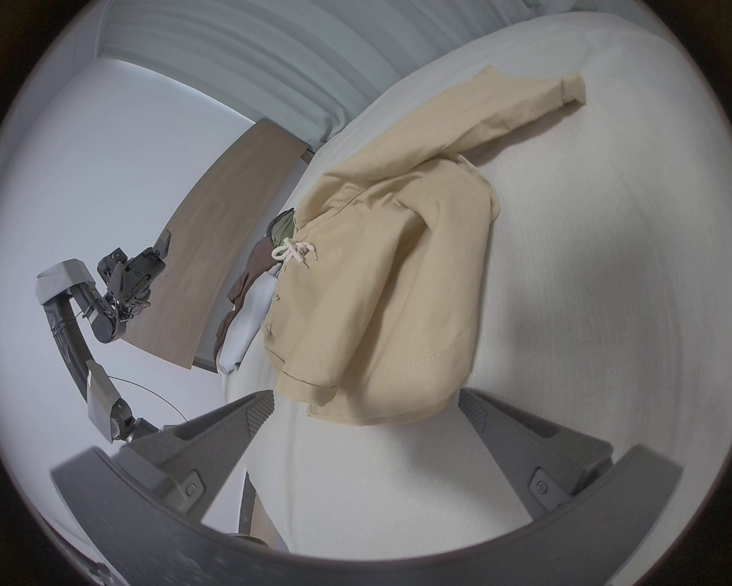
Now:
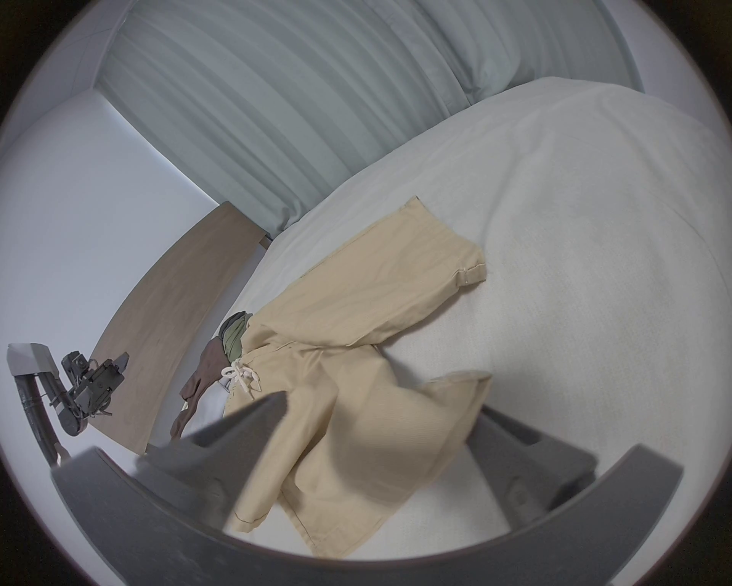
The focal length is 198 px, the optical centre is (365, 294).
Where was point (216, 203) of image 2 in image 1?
[253, 121]
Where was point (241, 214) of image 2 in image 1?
[281, 129]
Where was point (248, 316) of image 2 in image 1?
[298, 211]
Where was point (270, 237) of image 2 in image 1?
[312, 150]
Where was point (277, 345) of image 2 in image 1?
[339, 206]
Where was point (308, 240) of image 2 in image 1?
[361, 134]
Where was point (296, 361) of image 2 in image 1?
[362, 213]
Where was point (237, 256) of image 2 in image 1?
[280, 170]
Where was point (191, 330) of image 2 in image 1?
[237, 243]
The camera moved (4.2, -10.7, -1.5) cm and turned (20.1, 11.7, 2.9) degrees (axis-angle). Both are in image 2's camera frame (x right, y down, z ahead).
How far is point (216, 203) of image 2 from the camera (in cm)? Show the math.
In image 1: (253, 121)
Lens distortion: too large to triangulate
Depth ≈ 114.1 cm
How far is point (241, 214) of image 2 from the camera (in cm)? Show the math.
In image 1: (281, 129)
Lens distortion: too large to triangulate
Depth ≈ 122.2 cm
